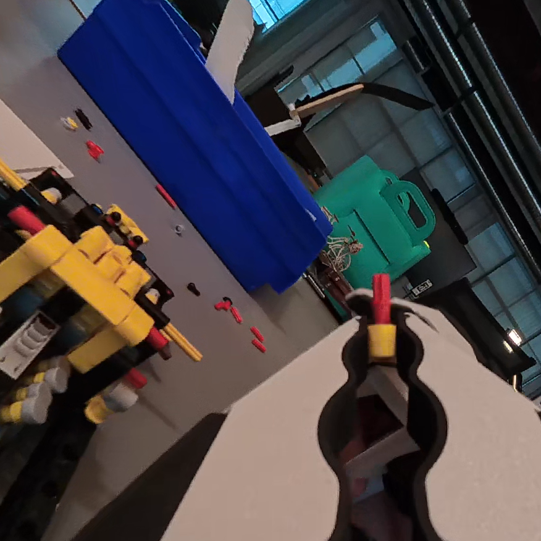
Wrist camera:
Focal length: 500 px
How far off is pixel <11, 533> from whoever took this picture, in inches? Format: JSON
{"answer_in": 5.3}
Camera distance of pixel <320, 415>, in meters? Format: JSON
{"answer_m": 0.091}
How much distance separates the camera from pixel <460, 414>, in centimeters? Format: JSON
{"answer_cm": 8.5}
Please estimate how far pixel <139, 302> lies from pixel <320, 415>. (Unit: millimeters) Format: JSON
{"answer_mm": 169}
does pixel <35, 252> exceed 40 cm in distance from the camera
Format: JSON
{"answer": false}
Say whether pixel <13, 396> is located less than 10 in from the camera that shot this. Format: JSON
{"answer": true}
